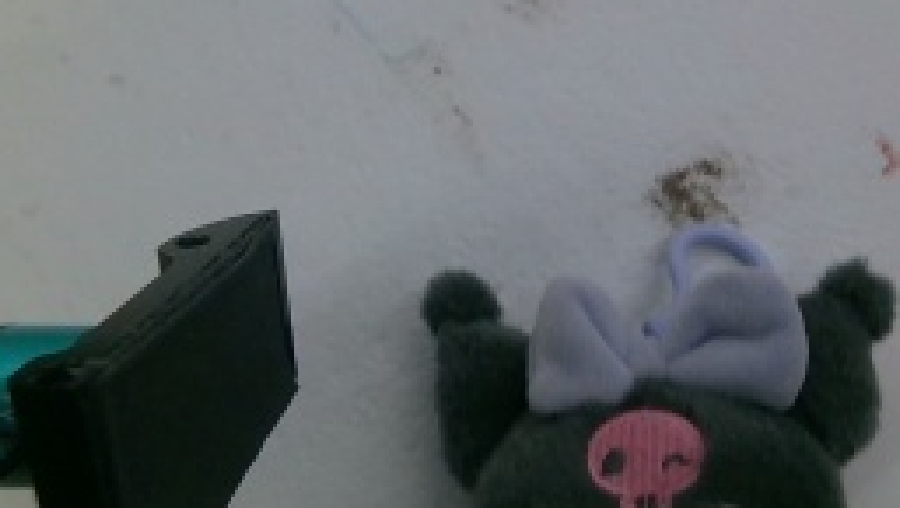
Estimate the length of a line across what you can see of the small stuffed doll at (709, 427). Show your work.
Real size ≈ 8.4 cm
Opposite edges: (442, 427), (873, 427)
Size in pixels = 873 − 442 = 431 px
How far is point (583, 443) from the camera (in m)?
0.125
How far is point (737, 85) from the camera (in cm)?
20.4
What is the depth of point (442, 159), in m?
0.190
